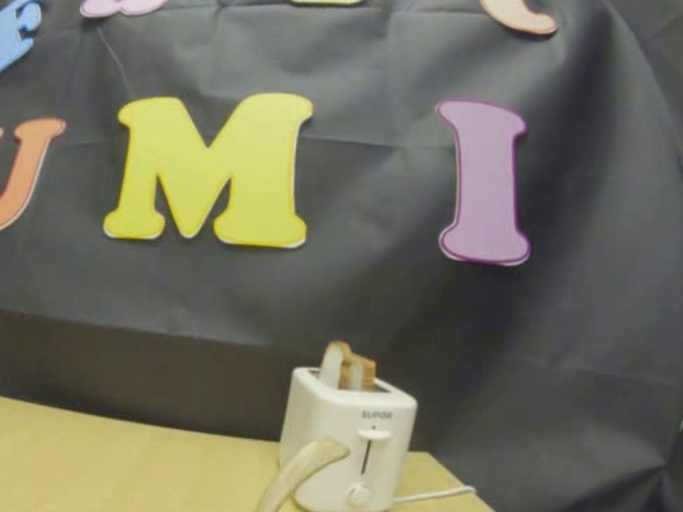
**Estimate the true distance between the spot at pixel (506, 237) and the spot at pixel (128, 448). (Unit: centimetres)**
71.1 centimetres

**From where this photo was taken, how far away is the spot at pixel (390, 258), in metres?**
0.741 metres

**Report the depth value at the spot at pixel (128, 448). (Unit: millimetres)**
564 millimetres

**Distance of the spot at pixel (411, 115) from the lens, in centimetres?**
79.3 centimetres

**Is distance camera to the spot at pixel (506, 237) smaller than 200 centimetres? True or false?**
true

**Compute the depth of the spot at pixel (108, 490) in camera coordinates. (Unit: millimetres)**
416 millimetres

